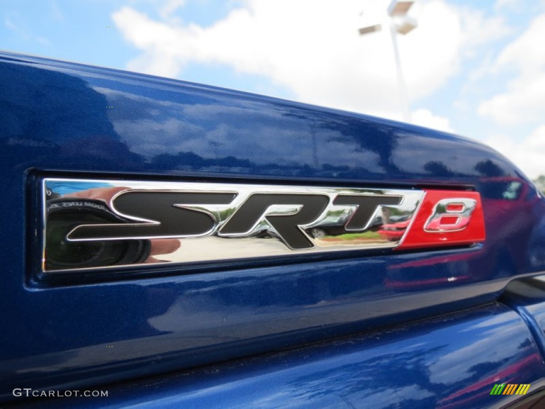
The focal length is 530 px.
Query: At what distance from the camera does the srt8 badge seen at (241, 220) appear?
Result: 7.8 inches.
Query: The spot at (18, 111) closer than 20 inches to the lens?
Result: Yes.
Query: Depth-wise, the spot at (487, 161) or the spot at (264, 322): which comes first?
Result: The spot at (264, 322).
